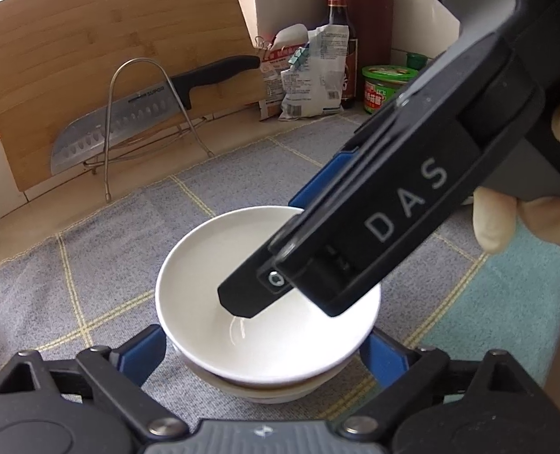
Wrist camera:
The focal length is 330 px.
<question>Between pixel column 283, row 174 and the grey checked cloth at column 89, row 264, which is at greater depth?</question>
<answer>pixel column 283, row 174</answer>
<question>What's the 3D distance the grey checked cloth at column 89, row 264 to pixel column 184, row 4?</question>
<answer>35 cm</answer>
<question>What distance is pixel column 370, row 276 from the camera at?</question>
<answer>6 cm</answer>
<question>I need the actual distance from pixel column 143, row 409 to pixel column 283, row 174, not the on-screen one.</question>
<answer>33 cm</answer>
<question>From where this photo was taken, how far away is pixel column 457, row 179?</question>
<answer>6 cm</answer>
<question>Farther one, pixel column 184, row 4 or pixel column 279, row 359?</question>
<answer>pixel column 184, row 4</answer>
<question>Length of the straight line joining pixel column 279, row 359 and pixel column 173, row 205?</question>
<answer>23 cm</answer>
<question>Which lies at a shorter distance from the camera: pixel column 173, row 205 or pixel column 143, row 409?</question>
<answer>pixel column 143, row 409</answer>
